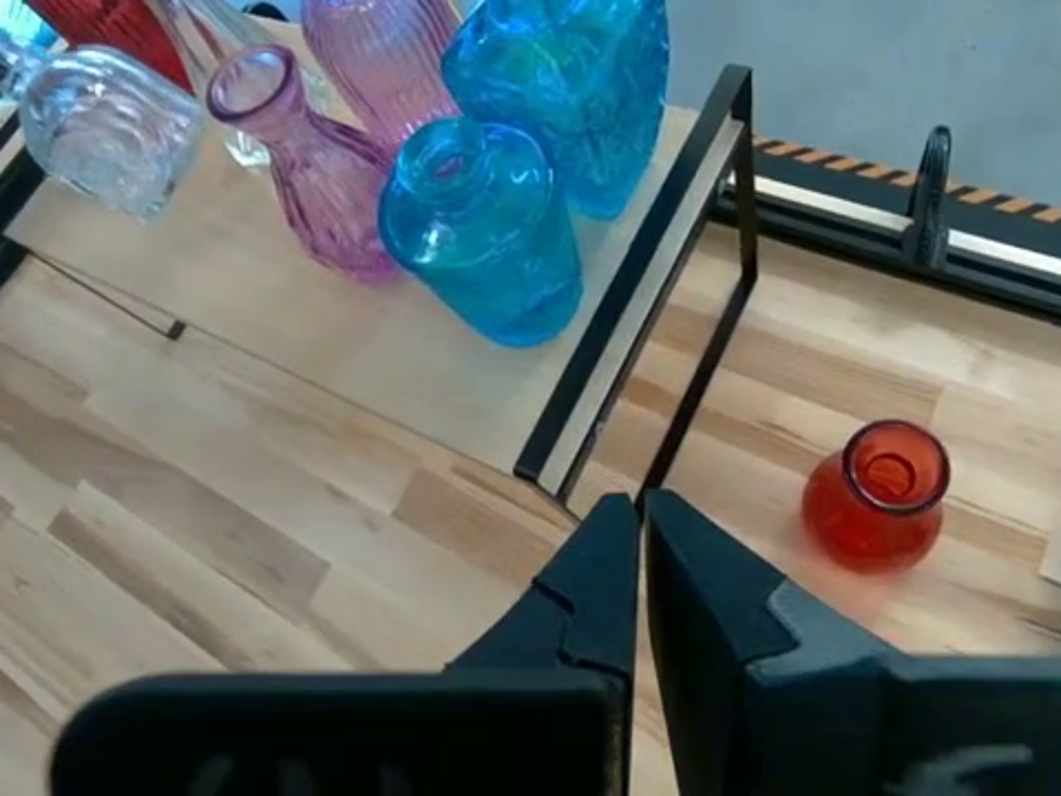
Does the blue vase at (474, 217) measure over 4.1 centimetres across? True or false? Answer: True
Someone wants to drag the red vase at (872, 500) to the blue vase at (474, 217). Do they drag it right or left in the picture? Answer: Left
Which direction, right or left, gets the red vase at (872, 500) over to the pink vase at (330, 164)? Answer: Left
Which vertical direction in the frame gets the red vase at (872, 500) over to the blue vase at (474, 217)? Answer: Up
